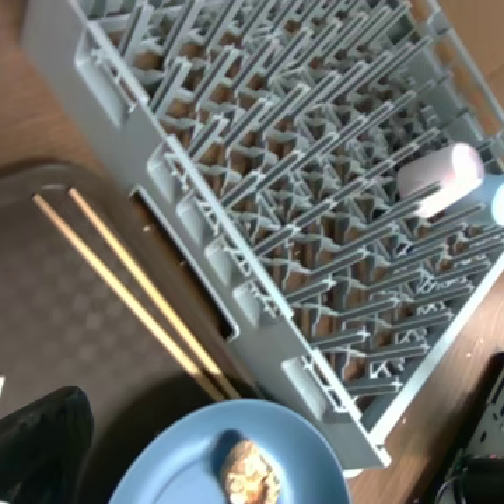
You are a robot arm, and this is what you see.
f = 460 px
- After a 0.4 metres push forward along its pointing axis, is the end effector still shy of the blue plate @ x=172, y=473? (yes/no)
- no
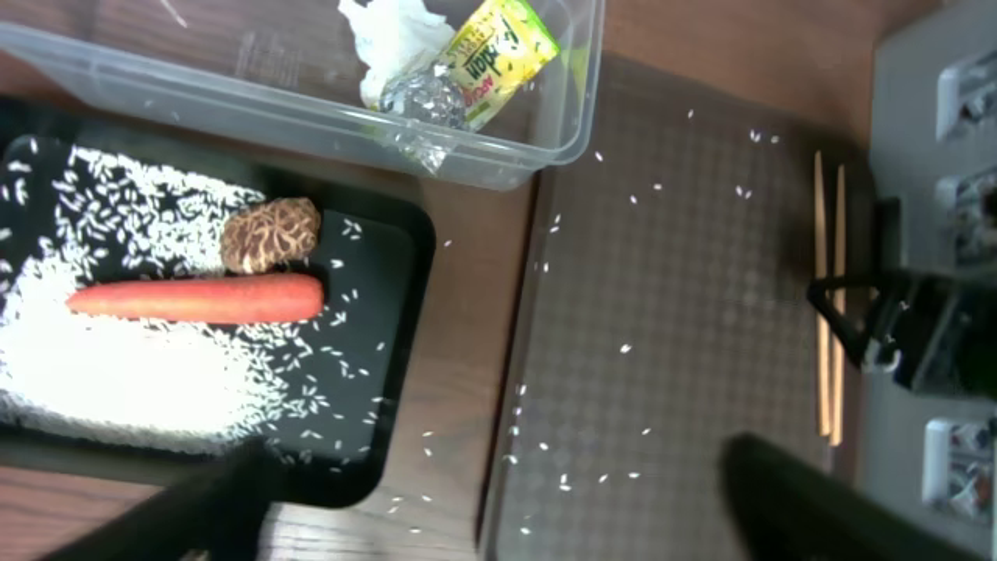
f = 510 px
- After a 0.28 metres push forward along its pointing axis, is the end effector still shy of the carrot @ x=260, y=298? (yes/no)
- no
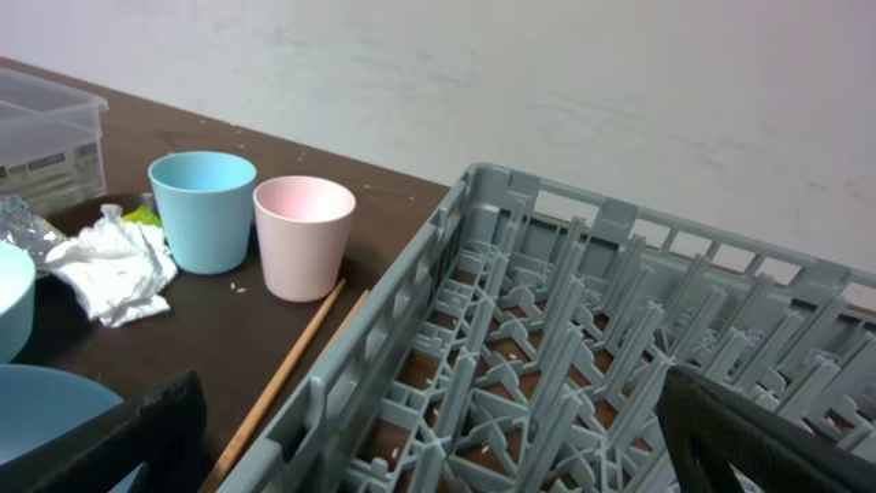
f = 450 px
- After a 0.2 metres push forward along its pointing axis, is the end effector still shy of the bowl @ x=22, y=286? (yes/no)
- no
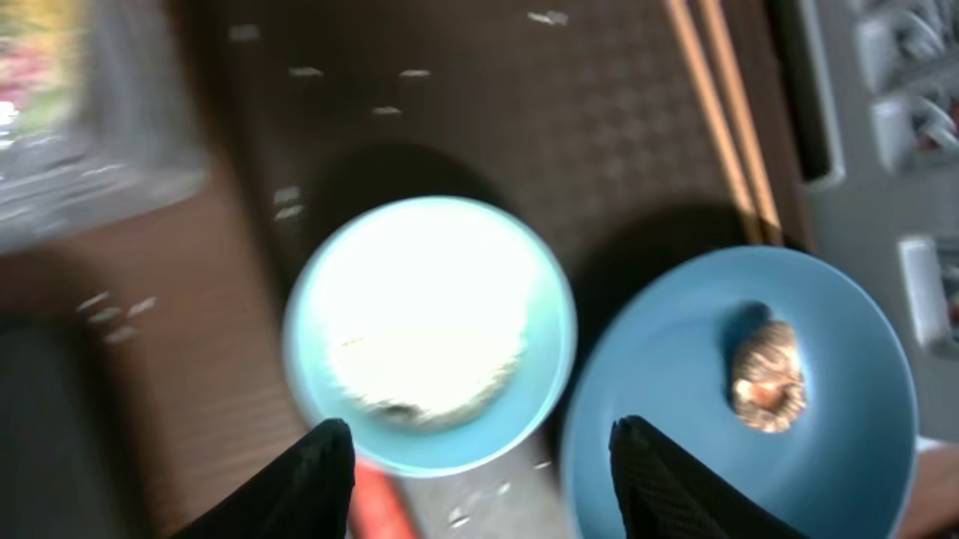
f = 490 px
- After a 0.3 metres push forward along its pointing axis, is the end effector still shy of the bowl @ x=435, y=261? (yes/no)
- no
